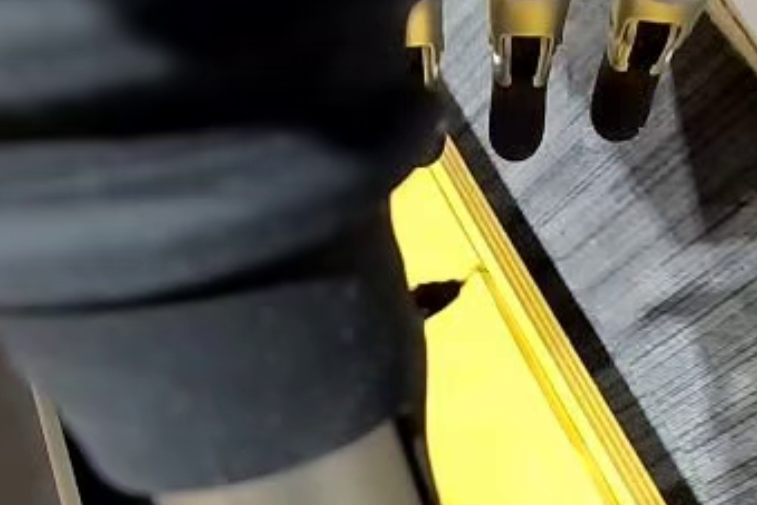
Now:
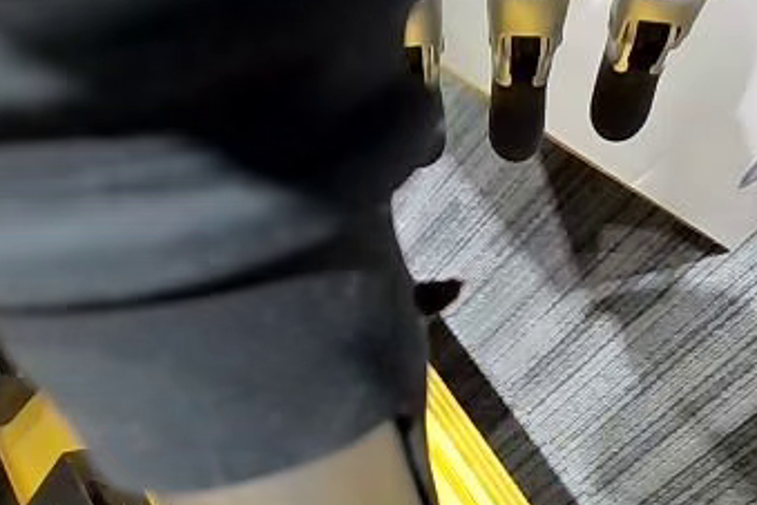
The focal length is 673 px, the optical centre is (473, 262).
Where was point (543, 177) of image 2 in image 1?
[677, 123]
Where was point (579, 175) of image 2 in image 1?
[714, 124]
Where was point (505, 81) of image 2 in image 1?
on the gripper
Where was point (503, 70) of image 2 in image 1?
on the gripper
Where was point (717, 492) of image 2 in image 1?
out of view
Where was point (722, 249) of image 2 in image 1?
out of view
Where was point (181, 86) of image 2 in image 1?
on the gripper
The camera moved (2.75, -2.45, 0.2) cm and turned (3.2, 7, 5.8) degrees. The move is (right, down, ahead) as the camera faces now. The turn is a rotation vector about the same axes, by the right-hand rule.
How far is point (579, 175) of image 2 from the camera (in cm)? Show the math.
Match in image 1: (714, 124)
Lens distortion: small
Without the rotation = (714, 124) rotated by (-3.2, -7, -5.8) degrees = (610, 148)
Shift in x = 610 - 579 = 31 px
Pixels from centre = 610 - 473 = 137 px
Depth = (focal length * move right - pixels from centre * move ahead) / shift = (673 * 2.75 - 137 * 0.2) / 31 = (1850.75 - 27.4) / 31 = 1823.35 / 31 = 58.8 cm
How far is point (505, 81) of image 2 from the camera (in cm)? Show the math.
Match in image 1: it moves with the camera, so can't triangulate
Depth ≈ 16.8 cm
